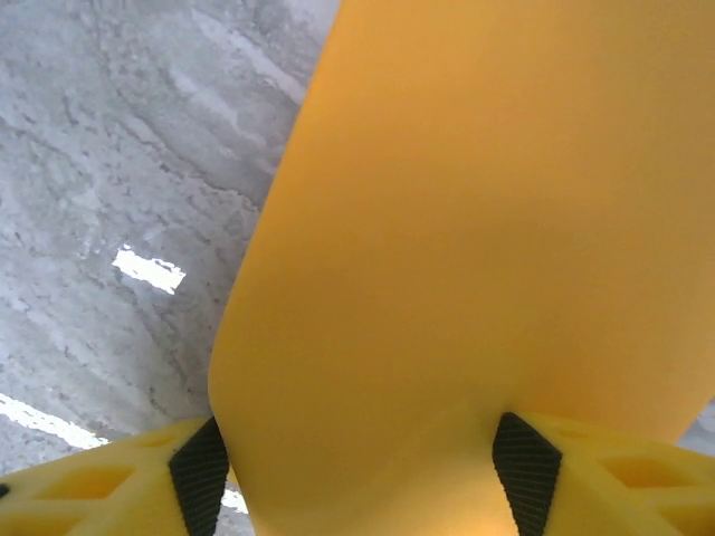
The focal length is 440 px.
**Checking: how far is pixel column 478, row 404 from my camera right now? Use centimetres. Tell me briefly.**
Pixel column 478, row 404 sits 8.9 cm from the camera.

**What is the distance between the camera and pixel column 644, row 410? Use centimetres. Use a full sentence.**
From where the picture was taken, pixel column 644, row 410 is about 8.9 cm away.

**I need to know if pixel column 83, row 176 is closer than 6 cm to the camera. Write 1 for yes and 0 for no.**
0

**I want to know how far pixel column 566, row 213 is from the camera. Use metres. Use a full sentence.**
The estimated depth of pixel column 566, row 213 from the camera is 0.078 m.

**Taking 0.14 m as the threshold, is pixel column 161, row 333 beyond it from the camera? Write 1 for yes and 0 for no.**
0

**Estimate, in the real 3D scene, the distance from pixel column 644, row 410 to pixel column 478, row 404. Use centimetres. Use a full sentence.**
From pixel column 644, row 410 to pixel column 478, row 404 it is 3.4 cm.

